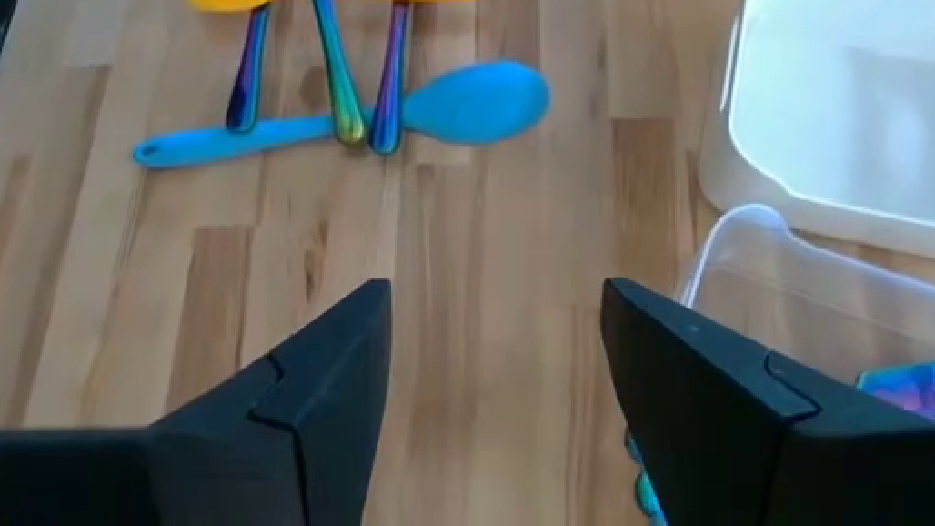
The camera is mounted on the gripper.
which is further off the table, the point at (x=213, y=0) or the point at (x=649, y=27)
the point at (x=213, y=0)
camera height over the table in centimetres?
approx. 34.6 cm
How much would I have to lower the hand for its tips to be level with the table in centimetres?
approx. 23.6 cm
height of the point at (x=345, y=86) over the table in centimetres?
approx. 1.7 cm
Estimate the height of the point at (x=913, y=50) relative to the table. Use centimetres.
approx. 1.5 cm
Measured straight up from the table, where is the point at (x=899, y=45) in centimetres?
approx. 1.7 cm
